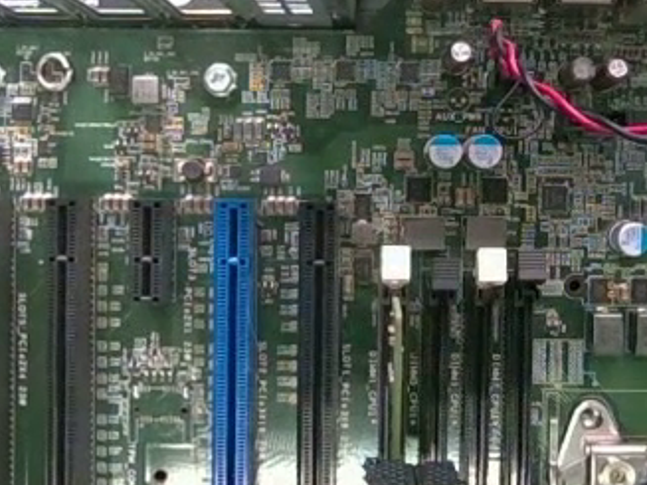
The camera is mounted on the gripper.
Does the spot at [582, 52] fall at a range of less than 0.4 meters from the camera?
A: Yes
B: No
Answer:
A
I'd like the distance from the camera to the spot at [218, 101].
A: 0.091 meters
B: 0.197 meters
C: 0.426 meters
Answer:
B
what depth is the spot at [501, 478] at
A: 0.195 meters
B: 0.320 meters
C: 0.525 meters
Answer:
A
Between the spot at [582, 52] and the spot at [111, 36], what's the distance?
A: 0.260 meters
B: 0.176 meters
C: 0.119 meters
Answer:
C
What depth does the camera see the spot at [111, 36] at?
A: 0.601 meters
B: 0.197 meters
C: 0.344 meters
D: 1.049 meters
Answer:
B
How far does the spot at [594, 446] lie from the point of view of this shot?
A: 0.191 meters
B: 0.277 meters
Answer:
A
